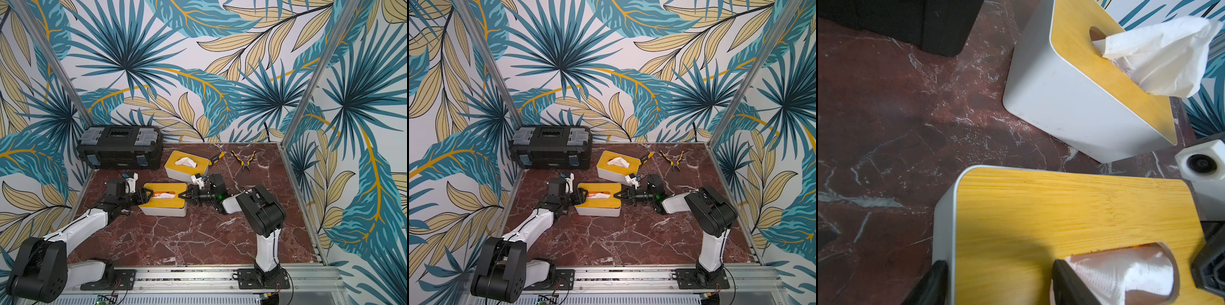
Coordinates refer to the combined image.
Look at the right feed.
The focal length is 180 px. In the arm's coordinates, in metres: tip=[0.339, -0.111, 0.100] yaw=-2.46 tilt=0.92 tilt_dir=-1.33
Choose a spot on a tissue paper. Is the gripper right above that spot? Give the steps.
Tissue paper: pixel (1129, 281)
Going straight down, the gripper lands at: (999, 267)
Offset right in the image ≈ 0.079 m
Offset up in the image ≈ -0.011 m
Image right, in the arm's axes = (cos(yaw), sin(yaw)) = (cos(-2.46), sin(-2.46)) = (-0.777, -0.630)
Image up, in the arm's axes = (-sin(yaw), cos(yaw)) = (0.630, -0.777)
Move = offset right * image right + offset up * image up = 0.079 * (-0.777, -0.630) + (-0.011) * (0.630, -0.777) = (-0.068, -0.041) m
Target = tip + move = (0.339, -0.111) + (-0.068, -0.041) = (0.271, -0.152) m
Length of the move = sqrt((-0.068)^2 + (-0.041)^2) = 0.079 m
Lined up (within 0.02 m)? 0.079 >= 0.02, so no
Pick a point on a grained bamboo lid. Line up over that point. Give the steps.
Grained bamboo lid: pixel (1064, 204)
Going straight down, the gripper lands at: (999, 267)
Offset right in the image ≈ 0.035 m
Offset up in the image ≈ 0.031 m
Image right, in the arm's axes = (cos(yaw), sin(yaw)) = (cos(-2.46), sin(-2.46)) = (-0.777, -0.630)
Image up, in the arm's axes = (-sin(yaw), cos(yaw)) = (0.630, -0.777)
Move = offset right * image right + offset up * image up = 0.035 * (-0.777, -0.630) + 0.031 * (0.630, -0.777) = (-0.008, -0.046) m
Target = tip + move = (0.339, -0.111) + (-0.008, -0.046) = (0.331, -0.157) m
Length of the move = sqrt((-0.008)^2 + (-0.046)^2) = 0.047 m
Lined up before the move (within 0.02 m)? 0.047 >= 0.02, so no
